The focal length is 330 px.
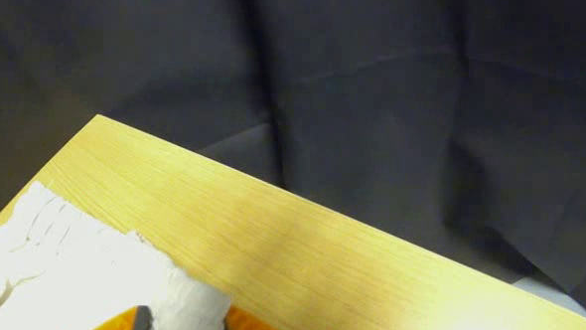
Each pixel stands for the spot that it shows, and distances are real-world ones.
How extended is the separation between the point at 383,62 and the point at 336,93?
10.8 centimetres

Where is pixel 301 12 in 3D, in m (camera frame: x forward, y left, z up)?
(0.439, -0.033, 0.258)

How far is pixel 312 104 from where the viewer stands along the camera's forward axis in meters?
0.550

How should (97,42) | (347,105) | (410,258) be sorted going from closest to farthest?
(410,258) < (97,42) < (347,105)

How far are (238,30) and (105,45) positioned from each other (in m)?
0.210

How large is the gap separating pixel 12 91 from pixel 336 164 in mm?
548

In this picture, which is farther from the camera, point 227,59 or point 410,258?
point 227,59

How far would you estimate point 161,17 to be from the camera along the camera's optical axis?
350 mm

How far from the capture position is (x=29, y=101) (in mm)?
249

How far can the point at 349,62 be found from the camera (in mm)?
496

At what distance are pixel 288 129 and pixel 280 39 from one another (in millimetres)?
187

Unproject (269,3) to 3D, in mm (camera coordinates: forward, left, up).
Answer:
(428, 13, 274)

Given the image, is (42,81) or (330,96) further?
(330,96)

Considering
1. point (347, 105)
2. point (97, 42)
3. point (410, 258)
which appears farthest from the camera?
point (347, 105)

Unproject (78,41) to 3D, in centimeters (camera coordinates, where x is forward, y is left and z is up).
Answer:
(27.2, 22.5, 16.6)

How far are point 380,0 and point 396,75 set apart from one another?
0.146m

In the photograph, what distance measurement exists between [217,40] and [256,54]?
73 mm

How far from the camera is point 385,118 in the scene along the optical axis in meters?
0.567

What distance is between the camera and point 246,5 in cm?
42.8

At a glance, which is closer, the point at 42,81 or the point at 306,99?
the point at 42,81

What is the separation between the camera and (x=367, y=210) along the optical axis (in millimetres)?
664

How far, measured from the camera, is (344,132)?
1.908 feet

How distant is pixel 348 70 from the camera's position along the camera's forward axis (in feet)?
1.662
